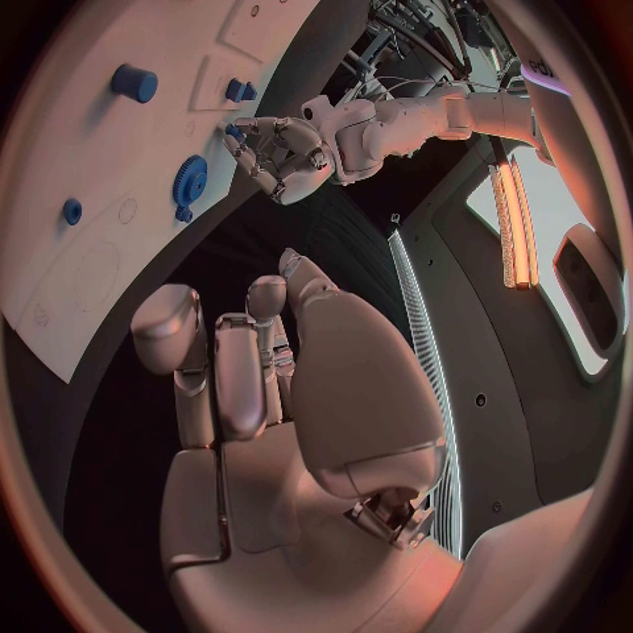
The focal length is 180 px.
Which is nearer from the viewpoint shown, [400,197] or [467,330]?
[467,330]

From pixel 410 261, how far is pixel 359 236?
795mm

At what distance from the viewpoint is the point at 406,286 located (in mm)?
2026

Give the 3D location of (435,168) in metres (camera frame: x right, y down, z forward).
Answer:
(1.962, -1.870, 2.023)

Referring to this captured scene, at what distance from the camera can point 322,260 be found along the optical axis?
4.210 feet

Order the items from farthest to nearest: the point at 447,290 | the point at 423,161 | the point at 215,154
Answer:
1. the point at 423,161
2. the point at 447,290
3. the point at 215,154

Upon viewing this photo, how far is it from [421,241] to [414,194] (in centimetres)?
84.8

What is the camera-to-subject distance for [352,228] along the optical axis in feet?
6.43

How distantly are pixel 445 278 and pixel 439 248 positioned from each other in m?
0.41

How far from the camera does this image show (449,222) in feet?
5.68

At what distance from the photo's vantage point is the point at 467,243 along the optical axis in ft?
4.67

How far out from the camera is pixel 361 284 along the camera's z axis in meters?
1.50

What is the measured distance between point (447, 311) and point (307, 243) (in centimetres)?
140.8

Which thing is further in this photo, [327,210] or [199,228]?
[327,210]

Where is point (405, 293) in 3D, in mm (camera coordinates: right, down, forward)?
(1159, -222, 2007)

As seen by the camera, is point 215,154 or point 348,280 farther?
point 348,280

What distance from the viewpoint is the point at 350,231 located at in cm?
187.8

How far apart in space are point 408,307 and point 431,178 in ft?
6.21

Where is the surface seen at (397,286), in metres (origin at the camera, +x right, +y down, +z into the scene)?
(1.071, -0.290, 2.050)

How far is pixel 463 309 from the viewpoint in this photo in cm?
127.7

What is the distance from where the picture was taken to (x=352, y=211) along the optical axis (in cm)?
229.4

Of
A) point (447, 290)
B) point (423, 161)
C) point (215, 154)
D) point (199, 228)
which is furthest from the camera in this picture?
point (423, 161)

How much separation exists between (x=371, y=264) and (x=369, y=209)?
1.31 m
